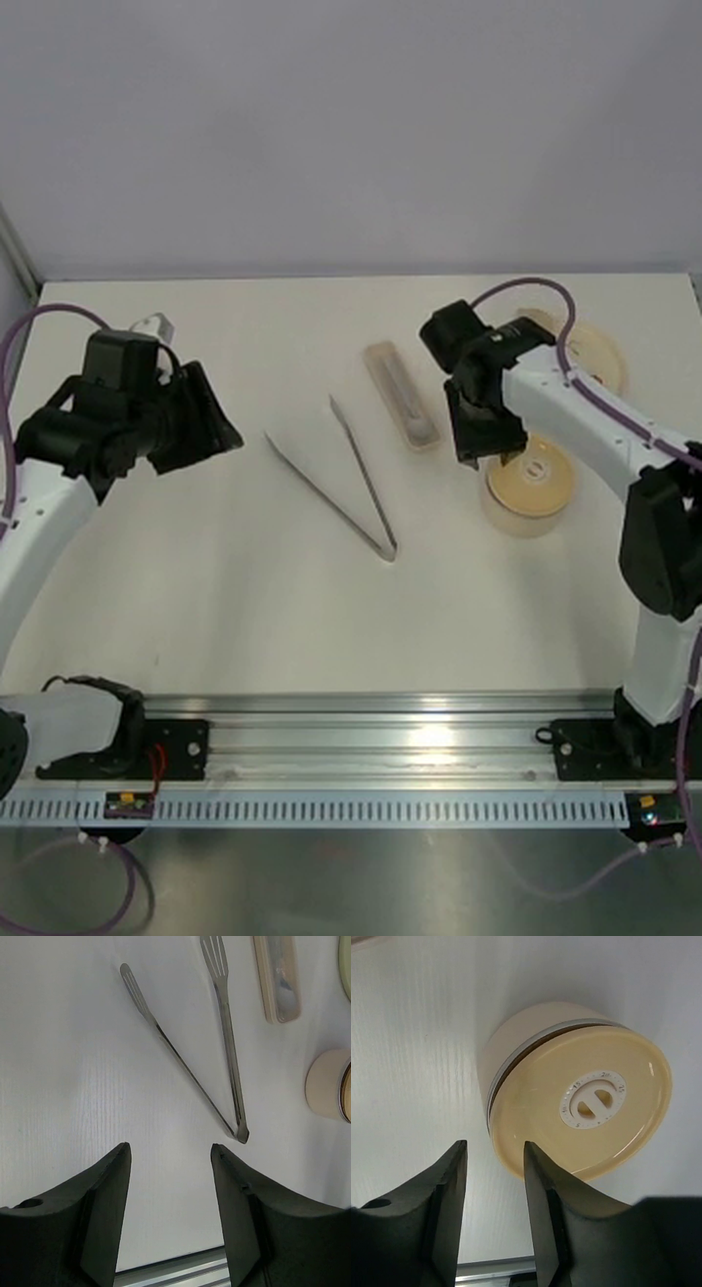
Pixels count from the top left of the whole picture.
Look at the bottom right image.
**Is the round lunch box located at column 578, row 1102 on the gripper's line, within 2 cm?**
no

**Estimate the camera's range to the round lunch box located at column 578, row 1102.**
around 17.7 cm

